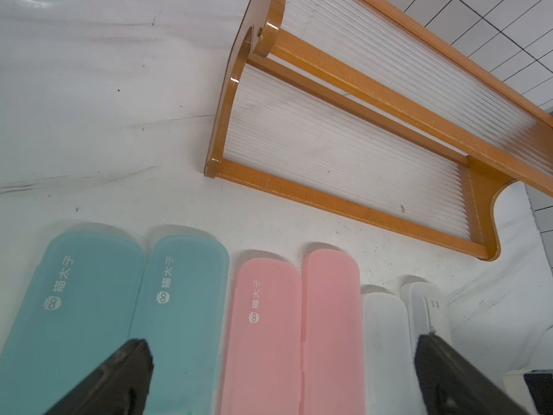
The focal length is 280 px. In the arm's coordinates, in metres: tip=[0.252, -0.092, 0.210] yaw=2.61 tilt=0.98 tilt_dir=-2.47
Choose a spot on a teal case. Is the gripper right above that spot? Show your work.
Teal case: pixel (181, 296)
Where the gripper would land: (173, 331)
Gap right in the image ≈ 0.003 m
Gap up in the image ≈ 0.026 m
Image right, in the arm's axes = (cos(yaw), sin(yaw)) = (cos(2.61), sin(2.61)) = (-0.862, 0.507)
Image up, in the arm's axes = (-sin(yaw), cos(yaw)) = (-0.507, -0.862)
Move = gap right · image right + gap up · image up = 0.003 · (-0.862, 0.507) + 0.026 · (-0.507, -0.862) = (-0.016, -0.021) m
Target = tip + move = (0.252, -0.092) + (-0.016, -0.021) = (0.236, -0.113) m
Length of the move = √((-0.016)² + (-0.021)²) = 0.026 m
Lined up (within 0.02 m)? 0.026 ≥ 0.02, so no
